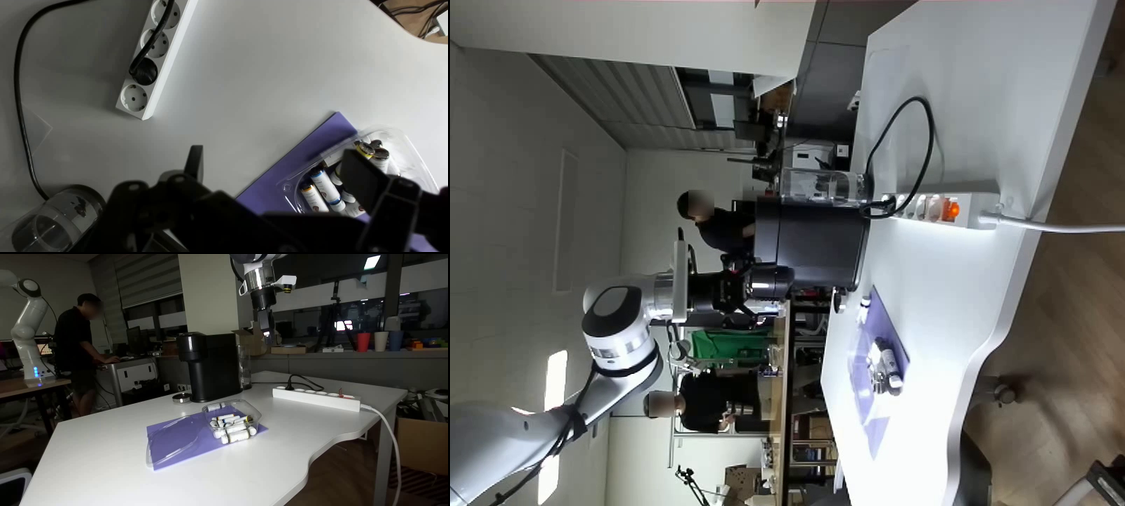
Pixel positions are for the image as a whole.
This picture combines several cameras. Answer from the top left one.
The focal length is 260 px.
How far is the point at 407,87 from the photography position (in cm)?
38.4

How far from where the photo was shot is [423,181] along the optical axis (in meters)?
0.413

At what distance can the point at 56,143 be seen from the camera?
44.2 cm

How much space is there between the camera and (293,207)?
435 millimetres

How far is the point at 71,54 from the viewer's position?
408 millimetres

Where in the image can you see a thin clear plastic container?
(408, 154)

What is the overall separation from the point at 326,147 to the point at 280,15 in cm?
21.4

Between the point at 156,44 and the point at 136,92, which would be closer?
the point at 156,44

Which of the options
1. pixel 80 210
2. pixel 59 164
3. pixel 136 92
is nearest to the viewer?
pixel 136 92

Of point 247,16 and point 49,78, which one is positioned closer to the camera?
point 247,16

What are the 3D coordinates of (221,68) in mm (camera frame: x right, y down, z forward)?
(-5, -91, 397)

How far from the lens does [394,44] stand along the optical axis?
0.373 metres

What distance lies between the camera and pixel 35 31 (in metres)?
0.404

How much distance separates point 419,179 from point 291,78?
264 mm

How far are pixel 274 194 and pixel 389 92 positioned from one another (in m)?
0.239

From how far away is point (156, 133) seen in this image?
0.426m

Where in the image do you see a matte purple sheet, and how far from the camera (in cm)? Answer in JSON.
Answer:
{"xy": [266, 195], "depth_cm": 43.4}

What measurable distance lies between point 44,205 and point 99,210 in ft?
0.270

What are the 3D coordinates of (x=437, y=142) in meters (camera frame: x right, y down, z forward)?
(0.328, 0.023, 0.398)

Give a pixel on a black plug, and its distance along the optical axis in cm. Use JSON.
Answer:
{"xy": [145, 71], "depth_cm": 36.2}
